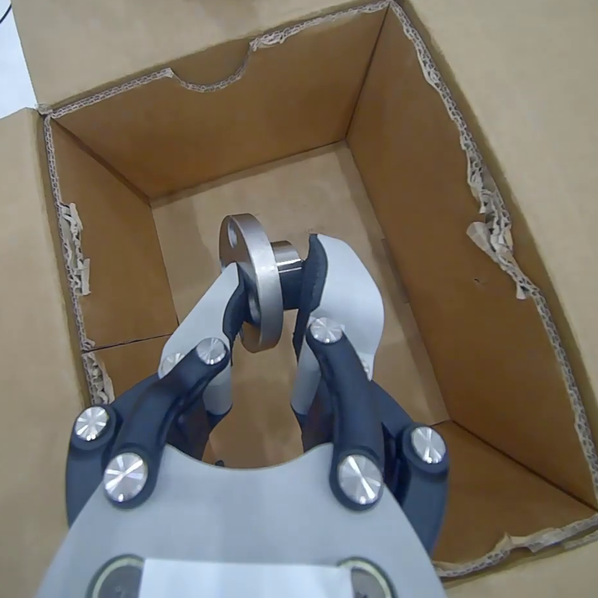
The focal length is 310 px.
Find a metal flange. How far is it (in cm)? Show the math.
Location: (257, 286)
Edge pixels: (236, 215), (271, 347)
Size in the image = √((271 - 236)² + (347 - 215)²) = 137 px
Actual size ≈ 5.3 cm
Distance from the camera = focal length · actual size / size in the image = 310 · 5.3 / 137 = 12.0 cm
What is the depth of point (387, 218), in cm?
28.2
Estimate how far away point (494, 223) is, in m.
0.153
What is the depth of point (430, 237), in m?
0.219
